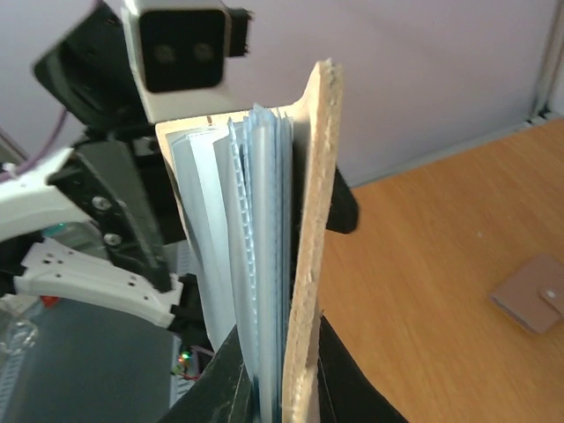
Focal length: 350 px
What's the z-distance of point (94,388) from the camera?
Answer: 602 millimetres.
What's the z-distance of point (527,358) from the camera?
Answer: 445 millimetres.
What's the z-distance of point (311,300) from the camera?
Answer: 67 millimetres.
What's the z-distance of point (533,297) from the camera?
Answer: 473 millimetres.
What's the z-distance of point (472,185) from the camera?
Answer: 653 millimetres.
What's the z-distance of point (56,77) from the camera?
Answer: 211 millimetres.
